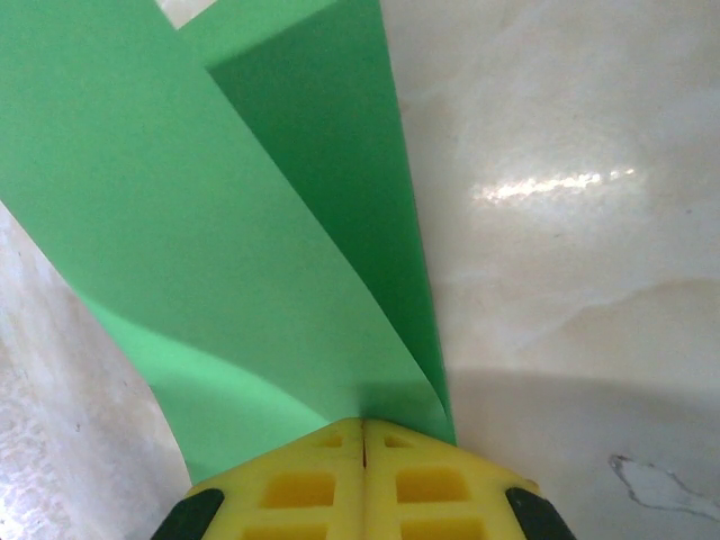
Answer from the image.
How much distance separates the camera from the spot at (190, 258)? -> 4.1 in
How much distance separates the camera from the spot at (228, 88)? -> 3.4 in
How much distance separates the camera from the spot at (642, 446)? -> 2.4 in
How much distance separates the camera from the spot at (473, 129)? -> 2.6 in
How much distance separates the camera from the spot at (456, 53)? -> 2.5 in
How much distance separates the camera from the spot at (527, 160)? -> 2.4 in
